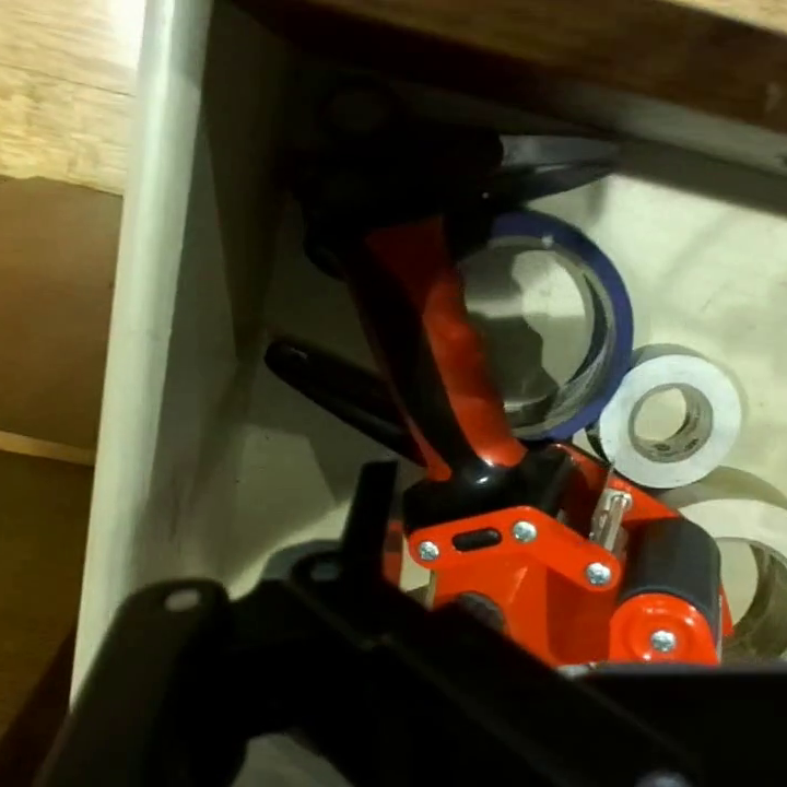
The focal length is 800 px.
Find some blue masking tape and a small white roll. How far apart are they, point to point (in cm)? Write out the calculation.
Blue masking tape: pixel (617, 317), depth ≈ 31.2 cm
Small white roll: pixel (716, 427), depth ≈ 33.5 cm
Gap in the image plane ≈ 6.4 cm
Depth gap = 33.5 − 31.2 = 2.3 cm
Straight-line distance = √(gap in the image plane² + depth gap²) = √(6.4² + 2.3²) = 6.8 cm
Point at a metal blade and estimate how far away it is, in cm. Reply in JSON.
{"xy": [559, 153], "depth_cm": 30.7}
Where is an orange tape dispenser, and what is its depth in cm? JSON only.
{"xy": [514, 575], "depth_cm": 27.5}
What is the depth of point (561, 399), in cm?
33.9
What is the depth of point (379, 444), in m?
0.347
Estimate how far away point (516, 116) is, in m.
0.304
